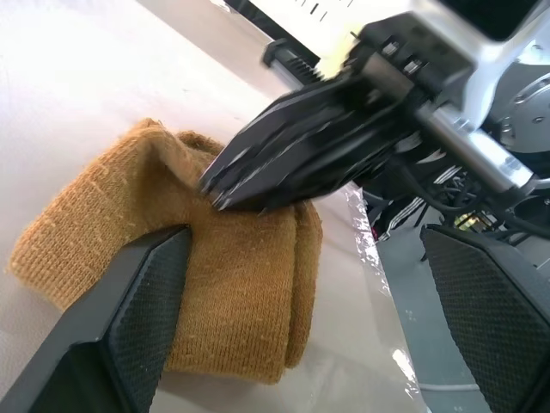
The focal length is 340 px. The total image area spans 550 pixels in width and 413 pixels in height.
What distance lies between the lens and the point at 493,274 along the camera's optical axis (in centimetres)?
7.0

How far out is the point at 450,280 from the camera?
0.280 feet

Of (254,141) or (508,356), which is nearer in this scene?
(508,356)

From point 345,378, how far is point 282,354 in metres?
0.065

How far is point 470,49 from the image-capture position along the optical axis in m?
0.116

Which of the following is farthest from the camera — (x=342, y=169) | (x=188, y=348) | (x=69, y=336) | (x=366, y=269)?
(x=366, y=269)

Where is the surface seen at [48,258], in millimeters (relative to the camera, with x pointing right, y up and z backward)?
(-53, -12, -81)

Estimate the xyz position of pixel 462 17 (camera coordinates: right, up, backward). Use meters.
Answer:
(0.065, 0.065, -0.114)

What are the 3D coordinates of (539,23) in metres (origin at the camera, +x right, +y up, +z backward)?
(0.085, 0.059, -0.107)

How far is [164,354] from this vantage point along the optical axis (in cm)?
7.6

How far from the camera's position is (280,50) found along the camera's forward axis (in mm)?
165

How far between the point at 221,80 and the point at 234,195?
8.58 inches

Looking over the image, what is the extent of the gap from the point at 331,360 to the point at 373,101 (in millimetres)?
107

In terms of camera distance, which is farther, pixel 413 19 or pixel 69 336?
pixel 413 19

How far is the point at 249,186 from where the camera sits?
0.104 metres

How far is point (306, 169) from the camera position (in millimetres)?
105

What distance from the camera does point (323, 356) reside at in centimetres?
14.4

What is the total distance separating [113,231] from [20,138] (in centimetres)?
6.9

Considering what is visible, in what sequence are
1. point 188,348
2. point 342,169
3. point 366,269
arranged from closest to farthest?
point 188,348
point 342,169
point 366,269

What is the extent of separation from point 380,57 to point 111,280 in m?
0.109

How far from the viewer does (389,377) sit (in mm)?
163

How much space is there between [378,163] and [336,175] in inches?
1.06

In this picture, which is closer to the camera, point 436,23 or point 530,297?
point 530,297
